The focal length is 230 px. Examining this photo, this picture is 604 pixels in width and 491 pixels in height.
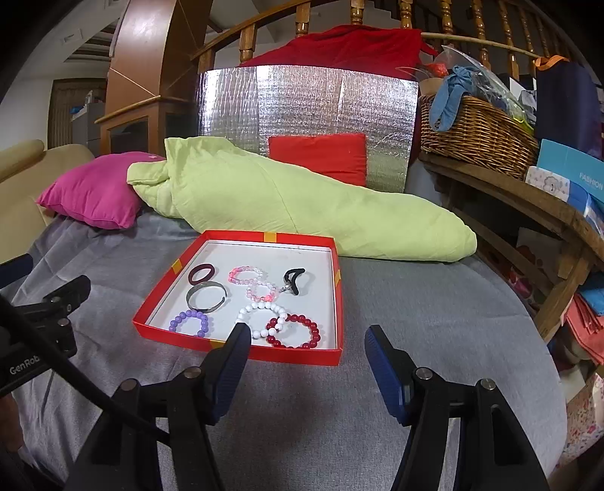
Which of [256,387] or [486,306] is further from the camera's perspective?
[486,306]

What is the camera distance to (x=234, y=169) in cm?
44.7

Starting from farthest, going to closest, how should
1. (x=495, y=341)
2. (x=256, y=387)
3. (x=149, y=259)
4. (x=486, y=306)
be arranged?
(x=149, y=259) → (x=486, y=306) → (x=495, y=341) → (x=256, y=387)

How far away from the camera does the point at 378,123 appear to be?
2.690 ft

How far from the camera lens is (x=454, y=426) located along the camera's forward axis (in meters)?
0.164

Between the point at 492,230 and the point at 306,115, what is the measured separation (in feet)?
3.039

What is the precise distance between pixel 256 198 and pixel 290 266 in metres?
0.157

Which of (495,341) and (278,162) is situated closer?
(495,341)

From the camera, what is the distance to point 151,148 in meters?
0.729

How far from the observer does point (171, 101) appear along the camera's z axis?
27.05 inches

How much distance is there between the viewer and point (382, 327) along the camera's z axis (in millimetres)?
297

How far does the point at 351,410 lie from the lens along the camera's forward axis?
0.194 m

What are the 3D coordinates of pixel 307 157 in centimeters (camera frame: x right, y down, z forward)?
(0.6, -44.5, 87.4)

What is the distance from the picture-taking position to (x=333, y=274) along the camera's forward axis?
1.248 ft

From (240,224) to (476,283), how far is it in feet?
1.702

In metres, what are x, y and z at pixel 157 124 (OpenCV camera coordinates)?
(-0.608, -0.584, 0.673)

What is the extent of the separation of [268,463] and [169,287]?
294 millimetres

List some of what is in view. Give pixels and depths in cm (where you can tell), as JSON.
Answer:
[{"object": "silver bangle", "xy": [207, 297]}, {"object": "red cushion", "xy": [321, 155], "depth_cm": 86.5}, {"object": "white bead bracelet", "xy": [261, 315]}, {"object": "folded light-green quilt", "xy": [283, 208], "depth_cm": 44.6}, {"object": "dark maroon ring", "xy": [201, 274]}, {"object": "shallow red box lid", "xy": [335, 286]}]
